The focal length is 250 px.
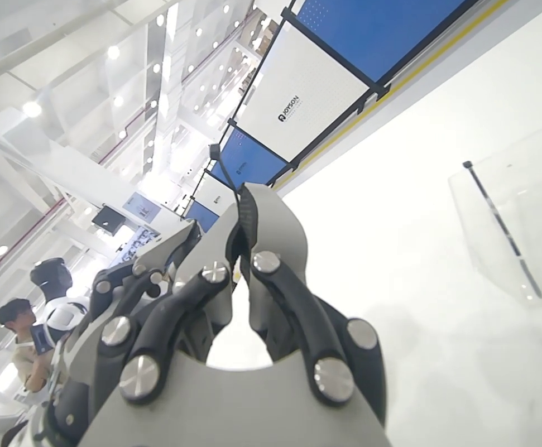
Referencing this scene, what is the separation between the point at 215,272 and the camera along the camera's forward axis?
86 mm

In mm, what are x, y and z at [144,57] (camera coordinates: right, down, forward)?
(-2409, -3153, 4296)

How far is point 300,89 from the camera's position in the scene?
88.83 inches

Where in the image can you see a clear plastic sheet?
(476, 248)

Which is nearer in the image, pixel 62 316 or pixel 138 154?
pixel 62 316

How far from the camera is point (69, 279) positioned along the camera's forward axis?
1378 millimetres

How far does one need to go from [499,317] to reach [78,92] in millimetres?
5391

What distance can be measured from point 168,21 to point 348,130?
14.070 feet

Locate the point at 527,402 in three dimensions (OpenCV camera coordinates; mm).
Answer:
(131, 91, 145)

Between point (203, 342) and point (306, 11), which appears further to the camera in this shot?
point (306, 11)

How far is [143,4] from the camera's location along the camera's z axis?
3539mm

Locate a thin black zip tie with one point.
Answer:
[223, 167]

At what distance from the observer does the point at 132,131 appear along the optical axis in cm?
532.4

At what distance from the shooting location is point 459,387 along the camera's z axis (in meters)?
0.173

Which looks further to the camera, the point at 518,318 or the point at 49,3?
the point at 49,3

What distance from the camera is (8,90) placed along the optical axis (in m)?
2.806

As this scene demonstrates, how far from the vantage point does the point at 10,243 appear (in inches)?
172.96

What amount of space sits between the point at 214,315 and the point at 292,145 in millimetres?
2856

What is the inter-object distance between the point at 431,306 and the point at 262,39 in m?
7.100
